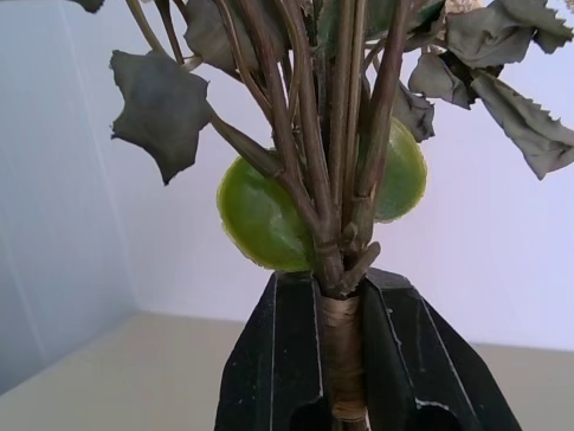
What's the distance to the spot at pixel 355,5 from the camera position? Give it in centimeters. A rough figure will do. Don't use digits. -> Eight centimetres.
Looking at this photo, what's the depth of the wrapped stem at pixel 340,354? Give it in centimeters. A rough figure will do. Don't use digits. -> Nine centimetres.
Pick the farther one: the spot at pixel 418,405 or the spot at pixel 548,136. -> The spot at pixel 548,136.
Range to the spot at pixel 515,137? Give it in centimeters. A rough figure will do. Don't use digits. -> Eleven centimetres.
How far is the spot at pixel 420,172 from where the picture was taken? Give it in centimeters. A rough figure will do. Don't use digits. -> Ten centimetres.
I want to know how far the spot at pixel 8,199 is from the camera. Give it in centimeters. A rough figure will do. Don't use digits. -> Ninety-four centimetres.
